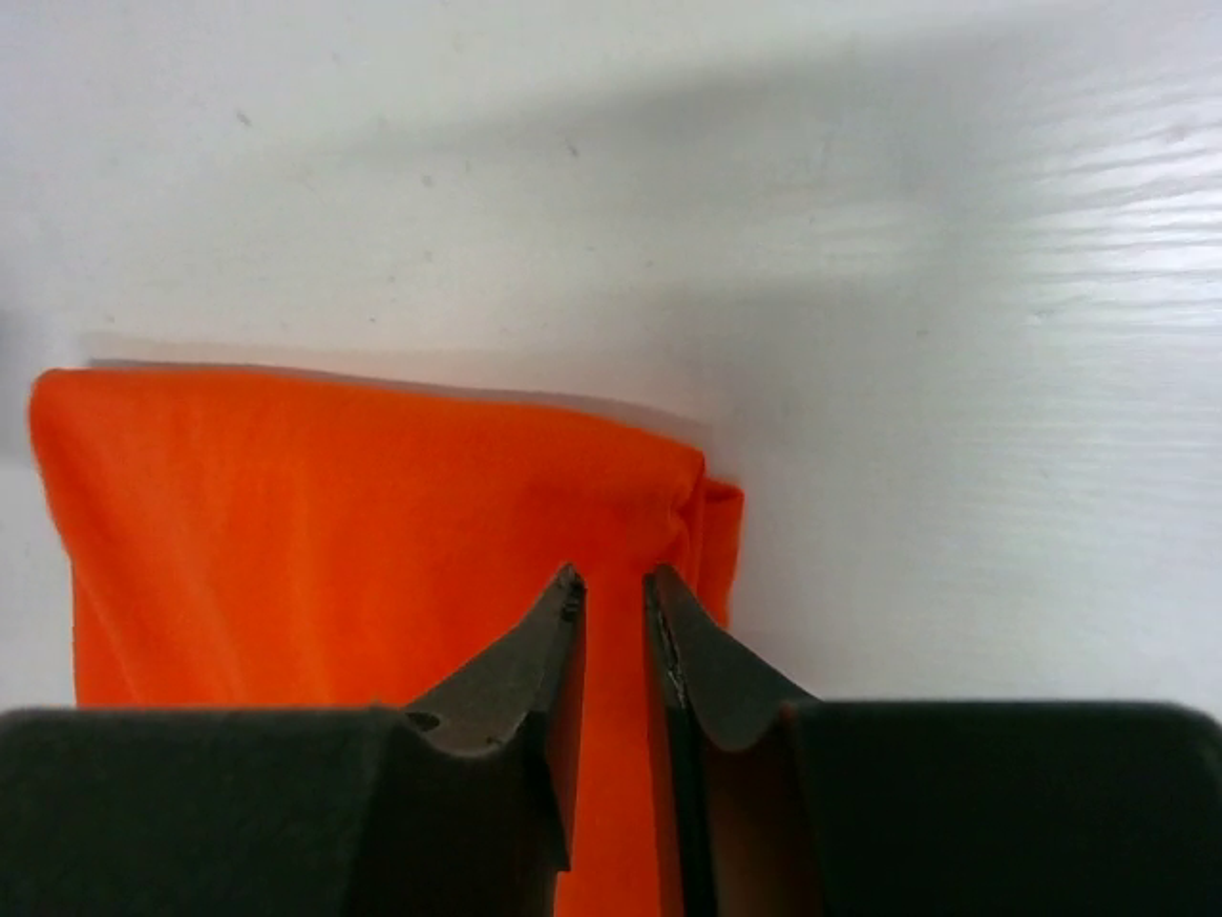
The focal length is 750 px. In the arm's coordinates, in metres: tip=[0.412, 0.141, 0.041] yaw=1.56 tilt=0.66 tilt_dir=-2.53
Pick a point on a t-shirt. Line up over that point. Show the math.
T-shirt: at (344, 516)
Spot straight below the gripper: (655, 533)
Error right in the picture ≈ -0.093 m
Error up in the picture ≈ -0.010 m, ignoring height (the point only appears above the landing spot because of the viewpoint)
Picture right, in the arm's axes = (cos(yaw), sin(yaw)) = (cos(1.56), sin(1.56)) = (0.011, 1.000)
Picture up, in the arm's axes = (-sin(yaw), cos(yaw)) = (-1.000, 0.011)
Move = error right * picture right + error up * picture up = -0.093 * (0.011, 1.000) + (-0.010) * (-1.000, 0.011) = (0.009, -0.093) m
Goal = tip + move = (0.412, 0.141) + (0.009, -0.093) = (0.421, 0.048) m
Length of the move = sqrt(0.009^2 + (-0.093)^2) = 0.093 m
Lined up before moving (within 0.02 m)? 0.093 >= 0.02, so no
